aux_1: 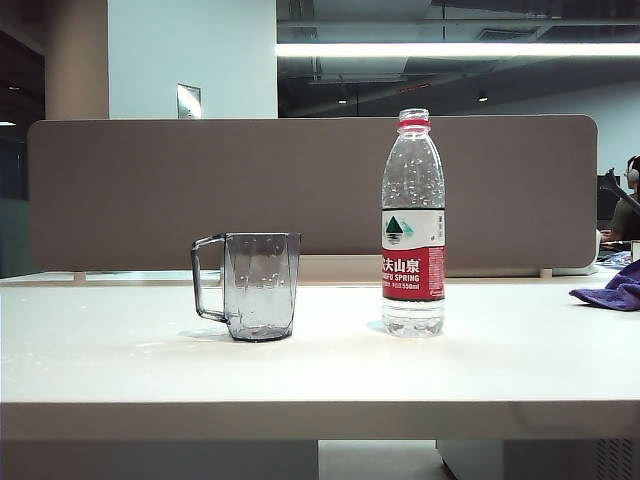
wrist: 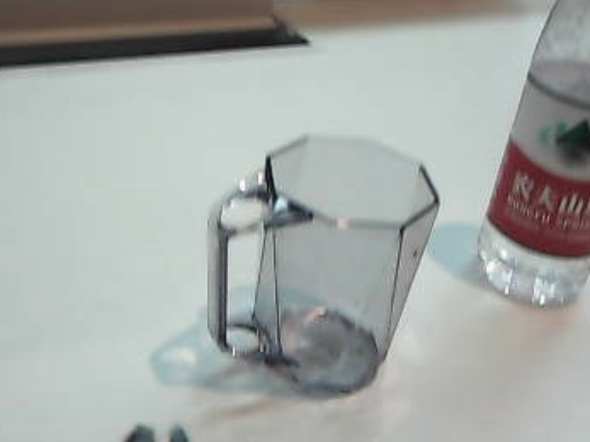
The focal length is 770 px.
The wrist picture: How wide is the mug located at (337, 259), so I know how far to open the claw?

I'd say 98 millimetres.

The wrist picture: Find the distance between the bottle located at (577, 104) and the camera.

Its depth is about 392 millimetres.

